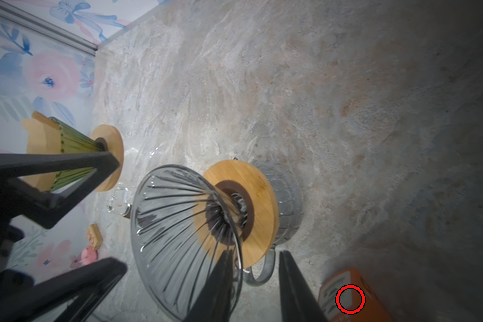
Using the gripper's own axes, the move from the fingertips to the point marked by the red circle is 8.4 cm right, 9.5 cm down and 3.3 cm forward.
